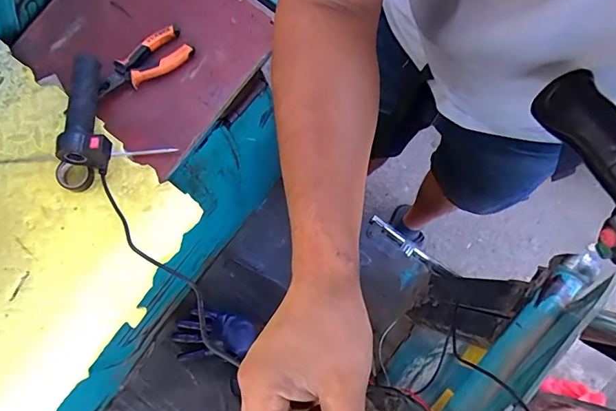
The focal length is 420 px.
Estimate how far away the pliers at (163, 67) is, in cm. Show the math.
Edge pixels: (100, 97), (180, 45)
Actual span parallel to the image plane ≈ 13.4 cm
Span in the image = √((180 - 100)² + (97 - 45)²) = 95 px
Depth = focal length · actual span / span in the image = 420 · 13.4 / 95 = 59.2 cm
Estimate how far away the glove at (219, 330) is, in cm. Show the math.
Edge pixels: (171, 334), (256, 338)
Actual span parallel to the image plane ≈ 18.7 cm
Span in the image = √((256 - 171)² + (338 - 334)²) = 85 px
Depth = focal length · actual span / span in the image = 420 · 18.7 / 85 = 92.4 cm
